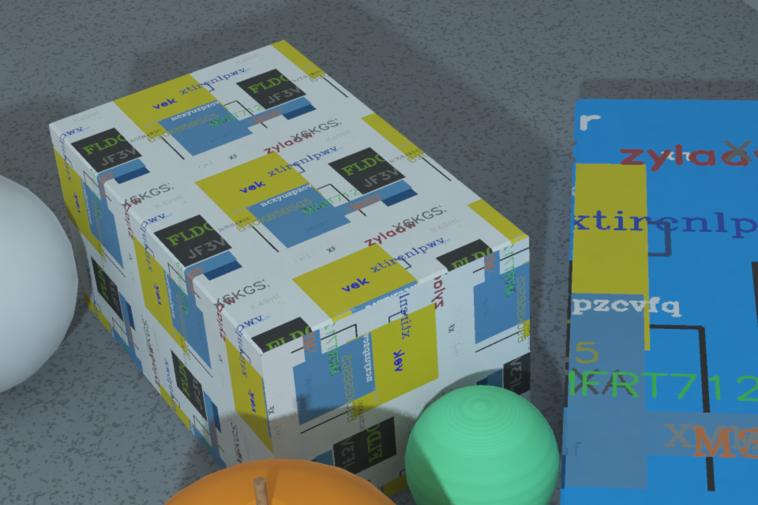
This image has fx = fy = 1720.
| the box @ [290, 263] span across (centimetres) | 10.7 |
